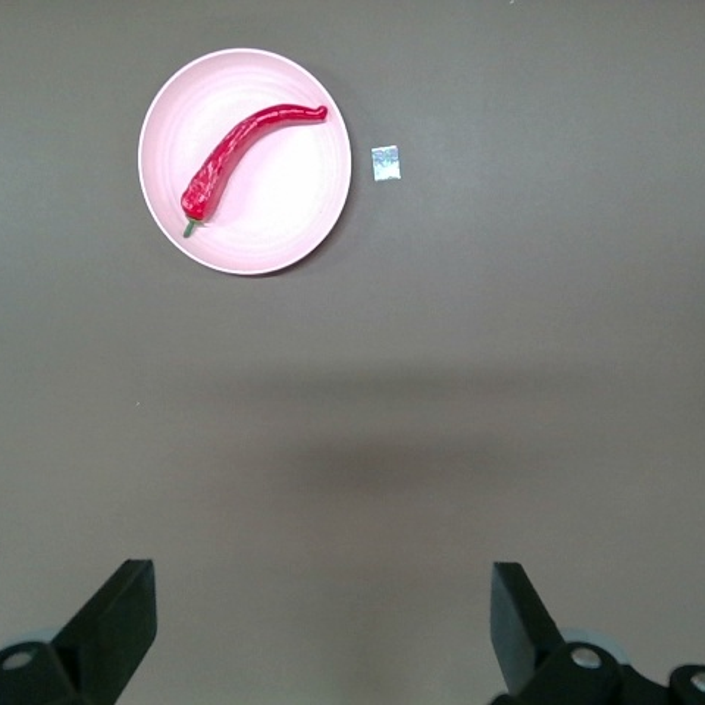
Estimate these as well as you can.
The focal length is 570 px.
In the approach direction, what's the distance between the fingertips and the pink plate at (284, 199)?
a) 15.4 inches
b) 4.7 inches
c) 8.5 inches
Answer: a)
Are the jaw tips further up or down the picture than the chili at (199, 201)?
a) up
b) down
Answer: b)
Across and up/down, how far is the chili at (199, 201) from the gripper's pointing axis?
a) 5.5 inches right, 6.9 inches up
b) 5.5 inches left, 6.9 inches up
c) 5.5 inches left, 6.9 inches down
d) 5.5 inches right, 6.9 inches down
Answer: b)
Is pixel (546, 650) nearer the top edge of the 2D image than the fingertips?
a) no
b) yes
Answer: a)
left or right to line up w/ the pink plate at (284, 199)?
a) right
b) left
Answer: b)
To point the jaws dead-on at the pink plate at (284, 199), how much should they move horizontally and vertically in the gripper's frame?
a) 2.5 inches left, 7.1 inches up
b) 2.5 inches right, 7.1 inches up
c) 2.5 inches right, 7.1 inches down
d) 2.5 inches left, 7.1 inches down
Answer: a)
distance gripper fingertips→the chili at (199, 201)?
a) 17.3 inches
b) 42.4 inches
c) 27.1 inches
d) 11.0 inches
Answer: a)
